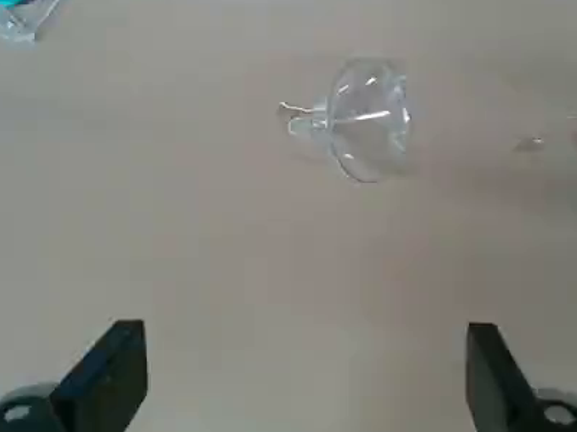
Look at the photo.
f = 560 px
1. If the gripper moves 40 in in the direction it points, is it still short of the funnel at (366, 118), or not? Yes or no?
no
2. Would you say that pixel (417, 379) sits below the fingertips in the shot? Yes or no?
yes
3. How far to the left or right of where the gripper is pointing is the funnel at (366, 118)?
2.8 cm to the right
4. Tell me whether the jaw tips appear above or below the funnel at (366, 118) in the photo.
below
